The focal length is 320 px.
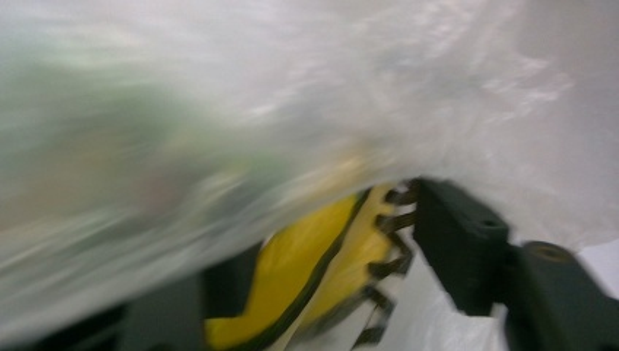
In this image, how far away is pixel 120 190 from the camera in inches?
4.26

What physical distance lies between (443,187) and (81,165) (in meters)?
0.12

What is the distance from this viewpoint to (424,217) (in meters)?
0.09

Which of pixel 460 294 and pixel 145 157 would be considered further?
pixel 145 157

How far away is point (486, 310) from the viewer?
7.1 centimetres

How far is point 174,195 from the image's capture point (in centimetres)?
11.3

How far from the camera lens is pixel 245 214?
0.12 metres

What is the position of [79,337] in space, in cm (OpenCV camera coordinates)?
(-4.1, 2.9, 5.6)

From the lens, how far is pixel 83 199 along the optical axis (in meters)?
0.10

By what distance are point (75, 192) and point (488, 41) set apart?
10.97 inches

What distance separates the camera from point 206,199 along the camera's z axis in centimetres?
11.5

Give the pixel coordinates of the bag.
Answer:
(307,94)

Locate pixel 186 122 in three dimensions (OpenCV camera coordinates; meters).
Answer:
(-0.050, -0.022, 0.130)

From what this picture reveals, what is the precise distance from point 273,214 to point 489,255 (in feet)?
0.23

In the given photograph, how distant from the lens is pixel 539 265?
0.06 metres

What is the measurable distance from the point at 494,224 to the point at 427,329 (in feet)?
0.29

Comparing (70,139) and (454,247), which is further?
(70,139)

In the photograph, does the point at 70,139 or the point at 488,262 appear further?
the point at 70,139
